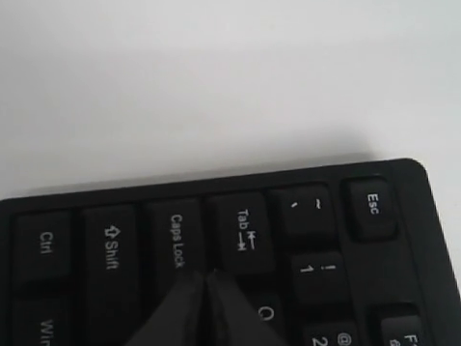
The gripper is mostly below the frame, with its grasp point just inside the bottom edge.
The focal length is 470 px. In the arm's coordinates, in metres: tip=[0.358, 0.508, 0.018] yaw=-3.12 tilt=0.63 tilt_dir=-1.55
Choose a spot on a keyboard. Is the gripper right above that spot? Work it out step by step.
Keyboard: pixel (113, 246)
Where the gripper would land: (201, 330)
Offset right in the picture ≈ -0.026 m
Offset up in the picture ≈ 0.023 m
Picture right, in the arm's axes = (cos(yaw), sin(yaw)) = (cos(-3.12), sin(-3.12)) = (-1.000, -0.022)
Picture up, in the arm's axes = (-sin(yaw), cos(yaw)) = (0.022, -1.000)
Move = offset right * picture right + offset up * picture up = -0.026 * (-1.000, -0.022) + 0.023 * (0.022, -1.000) = (0.027, -0.022) m
New position = tip + move = (0.358, 0.508) + (0.027, -0.022) = (0.385, 0.486) m
Distance to move = sqrt(0.027^2 + (-0.022)^2) = 0.035 m
Lined up (within 0.02 m)? 0.035 >= 0.02, so no
